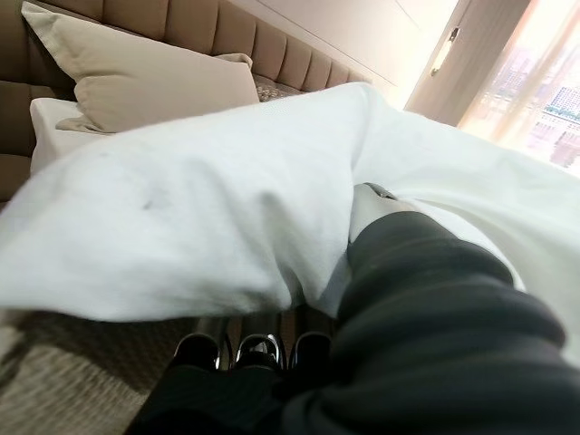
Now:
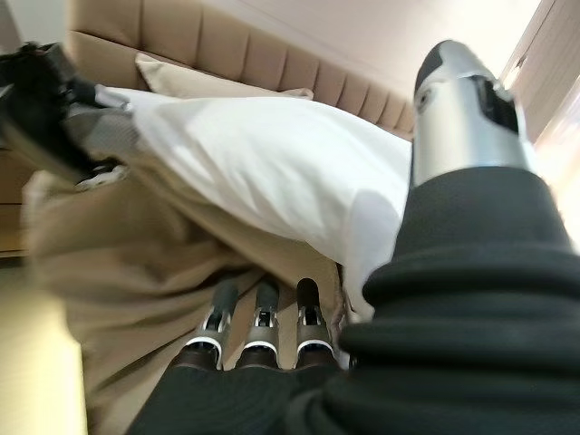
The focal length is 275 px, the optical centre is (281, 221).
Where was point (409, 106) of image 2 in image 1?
[352, 77]
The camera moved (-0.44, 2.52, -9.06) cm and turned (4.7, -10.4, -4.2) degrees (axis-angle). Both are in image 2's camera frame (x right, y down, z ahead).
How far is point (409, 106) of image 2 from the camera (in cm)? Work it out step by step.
Same point in image 1: (352, 77)
Lens distortion: small
Without the rotation = (352, 77) rotated by (-4.7, 10.4, 4.2) degrees = (415, 103)
Parallax in x = 415 - 409 = 6 px, too small to triangulate
Depth by eye: about 170.6 cm
